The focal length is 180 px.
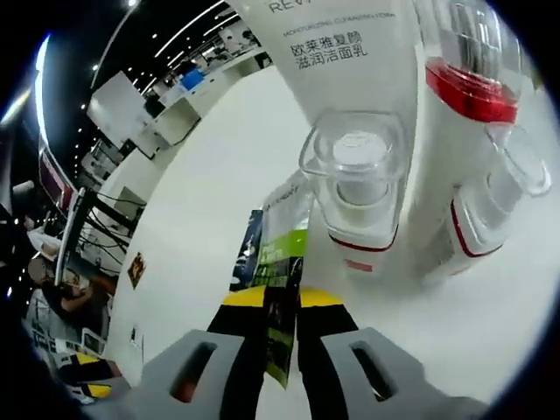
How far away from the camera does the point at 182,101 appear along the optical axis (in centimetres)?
284.9

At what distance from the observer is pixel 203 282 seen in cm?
19.0

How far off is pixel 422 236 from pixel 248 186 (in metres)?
0.211

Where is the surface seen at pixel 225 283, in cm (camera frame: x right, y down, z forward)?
(-6.0, 8.1, 17.9)

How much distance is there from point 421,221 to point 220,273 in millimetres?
209

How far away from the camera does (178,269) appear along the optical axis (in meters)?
0.219

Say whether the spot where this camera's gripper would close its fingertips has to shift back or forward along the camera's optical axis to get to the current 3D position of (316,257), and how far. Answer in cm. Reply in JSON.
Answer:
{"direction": "forward", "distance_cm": 2.8}

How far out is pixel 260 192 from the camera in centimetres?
22.8

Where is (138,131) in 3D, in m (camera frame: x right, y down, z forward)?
(-3.146, -1.653, 2.923)

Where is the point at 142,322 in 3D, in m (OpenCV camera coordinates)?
(-0.229, 0.190, 0.193)

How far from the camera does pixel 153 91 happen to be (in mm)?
3425

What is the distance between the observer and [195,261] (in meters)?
0.213

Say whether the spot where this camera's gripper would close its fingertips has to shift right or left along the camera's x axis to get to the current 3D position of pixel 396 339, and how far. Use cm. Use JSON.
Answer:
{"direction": "right", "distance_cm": 7.4}

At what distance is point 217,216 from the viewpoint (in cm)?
23.9

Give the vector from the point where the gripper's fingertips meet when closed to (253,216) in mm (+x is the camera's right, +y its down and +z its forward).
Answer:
(-44, -44, 82)

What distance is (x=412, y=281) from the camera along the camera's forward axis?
0.357 ft

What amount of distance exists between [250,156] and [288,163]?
0.078 m

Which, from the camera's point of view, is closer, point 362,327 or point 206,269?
point 362,327

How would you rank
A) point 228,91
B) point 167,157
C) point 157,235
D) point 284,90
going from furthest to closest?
point 167,157 → point 228,91 → point 284,90 → point 157,235

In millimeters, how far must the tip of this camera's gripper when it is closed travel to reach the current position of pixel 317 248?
42

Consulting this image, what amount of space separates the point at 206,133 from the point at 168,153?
340.2cm

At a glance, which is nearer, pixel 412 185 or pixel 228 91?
pixel 412 185

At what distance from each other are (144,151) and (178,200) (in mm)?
4325

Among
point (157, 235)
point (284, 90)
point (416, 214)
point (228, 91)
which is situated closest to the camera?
point (416, 214)

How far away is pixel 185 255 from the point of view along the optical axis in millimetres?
226

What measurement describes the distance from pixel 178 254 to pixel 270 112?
31.5 cm
